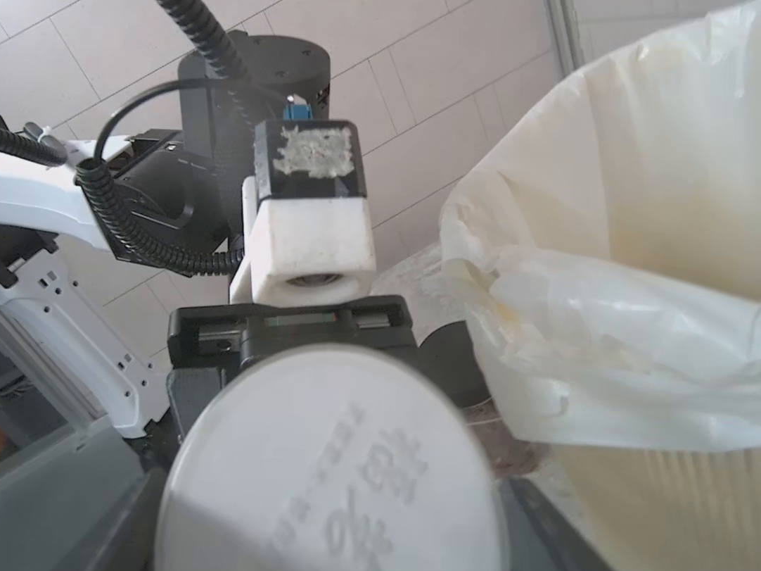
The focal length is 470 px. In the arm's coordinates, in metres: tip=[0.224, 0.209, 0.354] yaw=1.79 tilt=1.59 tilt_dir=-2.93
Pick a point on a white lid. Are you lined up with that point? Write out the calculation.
White lid: pixel (327, 482)
Spot straight below the gripper: (332, 499)
Error right in the picture ~ 0.005 m
Error up in the picture ~ -0.008 m (measured parallel to the ground, though from here the point appears above the landing spot)
Picture right, in the arm's axes = (cos(yaw), sin(yaw)) = (cos(1.79), sin(1.79)) = (-0.217, 0.976)
Picture up, in the arm's axes = (-sin(yaw), cos(yaw)) = (-0.976, -0.217)
Move = error right * picture right + error up * picture up = 0.005 * (-0.217, 0.976) + (-0.008) * (-0.976, -0.217) = (0.007, 0.007) m
Target = tip + move = (0.224, 0.209) + (0.007, 0.007) = (0.231, 0.216) m
Distance to move = sqrt(0.007**2 + 0.007**2) = 0.010 m
Lined up (within 0.02 m)? 0.010 < 0.02, so yes
